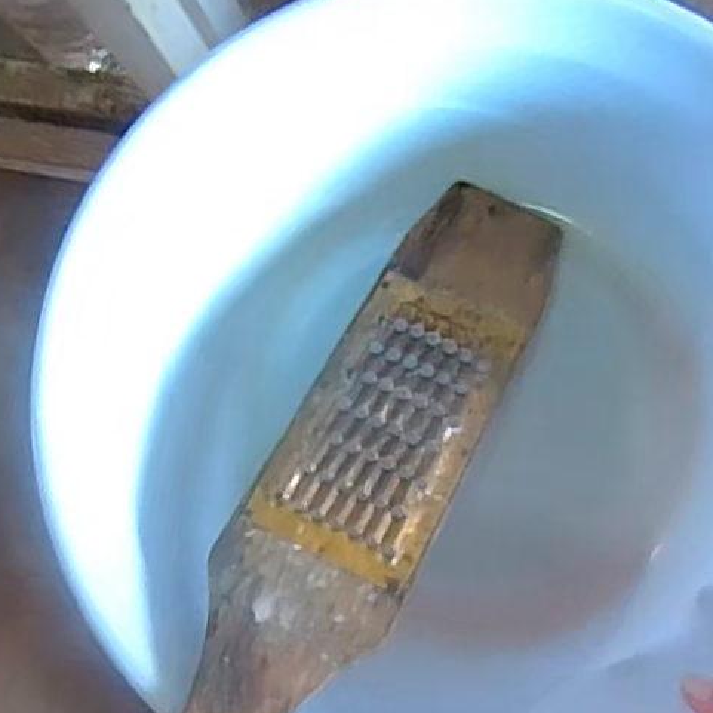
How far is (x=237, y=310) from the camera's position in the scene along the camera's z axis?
1.615 ft

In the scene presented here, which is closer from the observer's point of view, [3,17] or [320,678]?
[320,678]

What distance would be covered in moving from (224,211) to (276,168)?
3.7 centimetres

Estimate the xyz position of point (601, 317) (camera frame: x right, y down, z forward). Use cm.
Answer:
(14.4, -2.2, 50.2)

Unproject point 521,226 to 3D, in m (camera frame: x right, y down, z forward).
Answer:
(0.097, -0.076, 0.507)

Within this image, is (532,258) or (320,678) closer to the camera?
(320,678)

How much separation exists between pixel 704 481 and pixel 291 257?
262 mm

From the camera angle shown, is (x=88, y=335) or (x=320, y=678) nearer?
(x=320, y=678)

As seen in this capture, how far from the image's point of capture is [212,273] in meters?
0.470

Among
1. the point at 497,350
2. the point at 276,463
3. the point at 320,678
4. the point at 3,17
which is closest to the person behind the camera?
the point at 320,678

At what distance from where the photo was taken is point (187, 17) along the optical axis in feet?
2.368

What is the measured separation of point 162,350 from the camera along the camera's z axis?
0.463m

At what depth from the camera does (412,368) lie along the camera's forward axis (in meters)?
0.441

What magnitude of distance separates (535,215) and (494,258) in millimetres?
40

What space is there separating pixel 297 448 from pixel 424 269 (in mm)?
135

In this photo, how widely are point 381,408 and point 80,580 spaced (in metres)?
0.164

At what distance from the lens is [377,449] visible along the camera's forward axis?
0.416 meters

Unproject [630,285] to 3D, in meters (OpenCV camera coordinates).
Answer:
(0.157, -0.040, 0.490)

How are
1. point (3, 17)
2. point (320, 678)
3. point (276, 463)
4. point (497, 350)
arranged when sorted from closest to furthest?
point (320, 678)
point (276, 463)
point (497, 350)
point (3, 17)

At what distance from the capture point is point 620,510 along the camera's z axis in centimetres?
48.4

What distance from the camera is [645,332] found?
488mm

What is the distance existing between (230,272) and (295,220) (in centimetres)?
4.8

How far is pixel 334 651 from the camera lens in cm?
37.6
